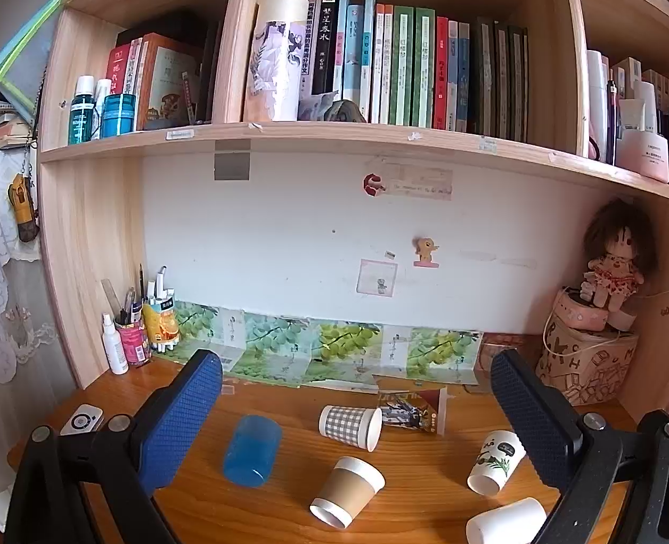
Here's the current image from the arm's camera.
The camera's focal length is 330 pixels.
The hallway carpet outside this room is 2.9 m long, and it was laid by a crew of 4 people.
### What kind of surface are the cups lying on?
A brown wooden desktop

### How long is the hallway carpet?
2.9 m

### Depth-wise, which is further back, the point at [512, 289] or the point at [599, 76]? Format: JSON
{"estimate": "point at [512, 289]"}

### is the point at [456, 88] nearer to camera compared to the point at [75, 257]
Format: JSON
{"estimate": true}

### How far away does the point at [373, 424] sit from the point where this was shot, in cm? Roughly is fine. Format: JSON
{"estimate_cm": 45}

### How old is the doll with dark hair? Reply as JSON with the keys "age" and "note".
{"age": null, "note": "The doll's age can't be told from the photo."}

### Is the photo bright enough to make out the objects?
Yes, the scene is well lit and the objects are easy to make out.

